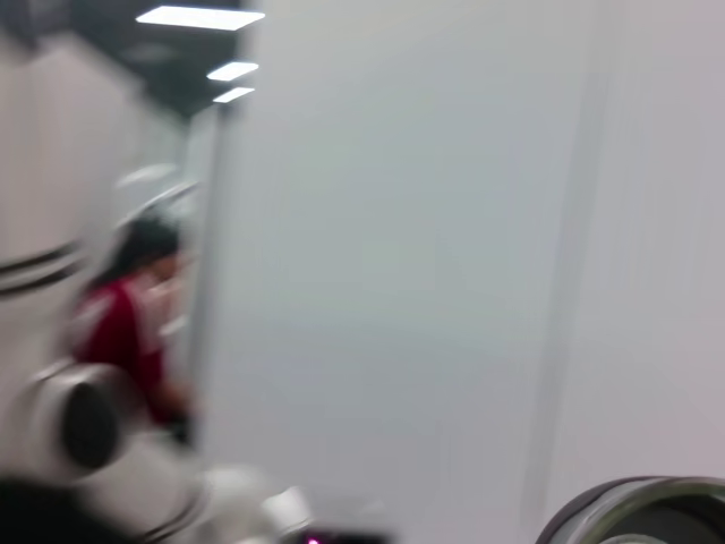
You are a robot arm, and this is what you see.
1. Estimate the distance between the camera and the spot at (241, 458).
Around 804 millimetres.
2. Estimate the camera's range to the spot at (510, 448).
Depth: 803 millimetres.
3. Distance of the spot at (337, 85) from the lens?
I'd say 781 millimetres.
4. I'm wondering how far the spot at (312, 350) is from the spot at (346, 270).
~102 millimetres
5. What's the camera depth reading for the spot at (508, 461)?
It's about 805 millimetres away.
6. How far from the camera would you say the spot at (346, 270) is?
Estimated at 788 millimetres.
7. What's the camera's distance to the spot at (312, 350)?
Maybe 795 millimetres.
